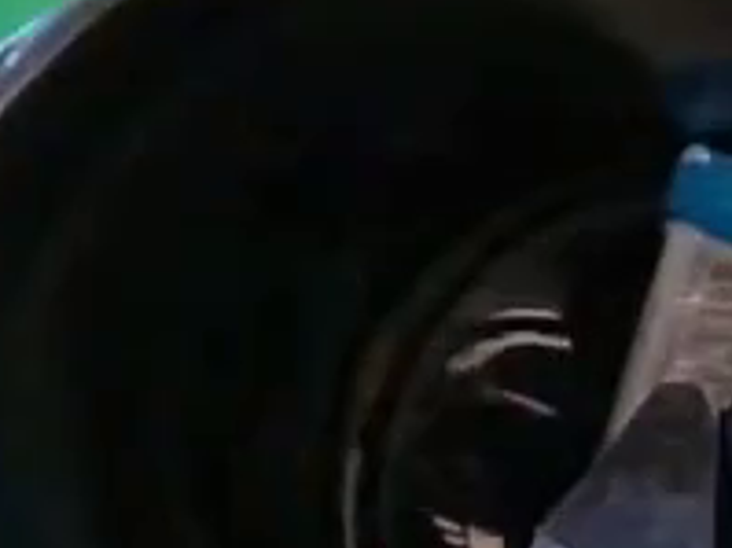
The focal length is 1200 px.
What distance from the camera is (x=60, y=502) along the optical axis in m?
0.114

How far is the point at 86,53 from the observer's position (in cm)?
8.5

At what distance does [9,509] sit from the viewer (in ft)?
0.356

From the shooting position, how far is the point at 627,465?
3.24 inches

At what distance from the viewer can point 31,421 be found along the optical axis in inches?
4.27

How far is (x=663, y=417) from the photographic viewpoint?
91 mm

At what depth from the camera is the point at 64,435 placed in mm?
112
